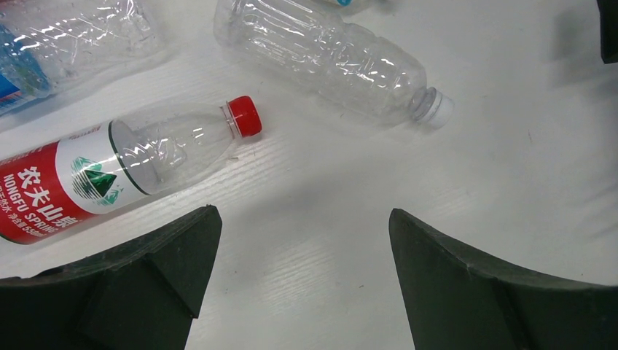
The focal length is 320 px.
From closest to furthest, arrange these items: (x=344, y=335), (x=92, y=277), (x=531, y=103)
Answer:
(x=92, y=277) < (x=344, y=335) < (x=531, y=103)

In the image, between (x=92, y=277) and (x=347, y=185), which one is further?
(x=347, y=185)

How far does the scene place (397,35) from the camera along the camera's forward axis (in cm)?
31.3

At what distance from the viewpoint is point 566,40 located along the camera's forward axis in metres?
0.344

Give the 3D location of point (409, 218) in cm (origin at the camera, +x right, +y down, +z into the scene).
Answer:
(3.6, 1.5, 11.9)

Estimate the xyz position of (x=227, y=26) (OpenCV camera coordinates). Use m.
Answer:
(-0.066, -0.117, 0.243)

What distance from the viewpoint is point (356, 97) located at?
10.39 inches

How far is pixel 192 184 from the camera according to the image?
0.921 feet

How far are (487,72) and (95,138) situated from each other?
36.1cm

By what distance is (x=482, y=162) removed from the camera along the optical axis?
32.5 centimetres

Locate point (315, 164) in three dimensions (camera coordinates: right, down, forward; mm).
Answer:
(2, -13, 298)

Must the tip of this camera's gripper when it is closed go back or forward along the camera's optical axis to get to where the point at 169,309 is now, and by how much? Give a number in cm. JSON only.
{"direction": "back", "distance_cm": 5.0}

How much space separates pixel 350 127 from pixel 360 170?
42 millimetres

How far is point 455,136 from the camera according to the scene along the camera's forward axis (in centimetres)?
32.1

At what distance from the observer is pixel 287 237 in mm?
293

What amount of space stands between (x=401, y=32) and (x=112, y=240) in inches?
13.03

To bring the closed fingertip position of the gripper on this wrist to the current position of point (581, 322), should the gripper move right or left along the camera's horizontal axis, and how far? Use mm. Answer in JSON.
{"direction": "right", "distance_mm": 43}

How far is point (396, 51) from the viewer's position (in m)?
0.253

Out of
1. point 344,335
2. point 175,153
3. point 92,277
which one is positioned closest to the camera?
point 92,277

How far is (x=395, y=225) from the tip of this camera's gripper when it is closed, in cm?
4.2

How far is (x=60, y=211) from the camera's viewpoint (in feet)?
0.702

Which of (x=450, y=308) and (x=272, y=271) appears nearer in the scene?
(x=450, y=308)

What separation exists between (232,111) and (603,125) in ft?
1.319

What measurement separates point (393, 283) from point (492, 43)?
10.59 inches

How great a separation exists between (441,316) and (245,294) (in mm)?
232

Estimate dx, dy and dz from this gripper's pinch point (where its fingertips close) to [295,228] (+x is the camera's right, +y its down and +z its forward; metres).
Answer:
(-0.012, 0.030, 0.145)
